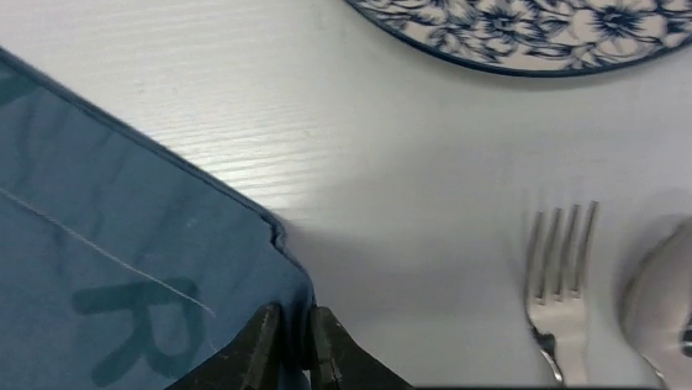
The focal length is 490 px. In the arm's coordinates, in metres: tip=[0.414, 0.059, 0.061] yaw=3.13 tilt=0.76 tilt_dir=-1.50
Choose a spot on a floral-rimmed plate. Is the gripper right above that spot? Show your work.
Floral-rimmed plate: pixel (512, 14)
Going straight down, the gripper lands at: (295, 310)
Error right in the picture ≈ 0.077 m
Error up in the picture ≈ 0.102 m
Picture right, in the arm's axes = (cos(yaw), sin(yaw)) = (cos(3.13), sin(3.13)) = (-1.000, 0.012)
Picture up, in the arm's axes = (-sin(yaw), cos(yaw)) = (-0.012, -1.000)
Move = error right × picture right + error up × picture up = 0.077 × (-1.000, 0.012) + 0.102 × (-0.012, -1.000) = (-0.078, -0.101) m
Target = tip + move = (0.414, 0.059) + (-0.078, -0.101) = (0.336, -0.042) m
Distance to move = √((-0.078)² + (-0.101)²) = 0.128 m
Lined up (within 0.02 m)? 0.128 ≥ 0.02, so no
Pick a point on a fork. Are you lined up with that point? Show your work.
Fork: pixel (556, 304)
Going straight down, the gripper lands at: (295, 310)
Error right in the picture ≈ 0.103 m
Error up in the picture ≈ -0.008 m
Picture right, in the arm's axes = (cos(yaw), sin(yaw)) = (cos(3.13), sin(3.13)) = (-1.000, 0.012)
Picture up, in the arm's axes = (-sin(yaw), cos(yaw)) = (-0.012, -1.000)
Move = error right × picture right + error up × picture up = 0.103 × (-1.000, 0.012) + (-0.008) × (-0.012, -1.000) = (-0.103, 0.009) m
Target = tip + move = (0.414, 0.059) + (-0.103, 0.009) = (0.311, 0.068) m
Distance to move = √((-0.103)² + 0.009²) = 0.103 m
Lined up (within 0.02 m)? 0.103 ≥ 0.02, so no
